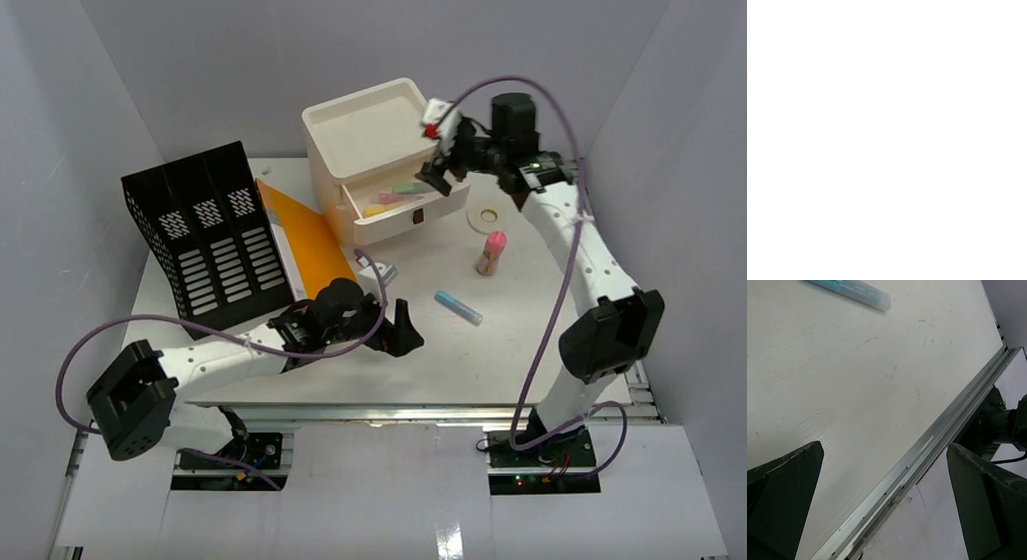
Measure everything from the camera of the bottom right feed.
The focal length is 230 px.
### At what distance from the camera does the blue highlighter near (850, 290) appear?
0.275 m

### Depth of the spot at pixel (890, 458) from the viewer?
0.309 m

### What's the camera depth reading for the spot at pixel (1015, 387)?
0.547 m

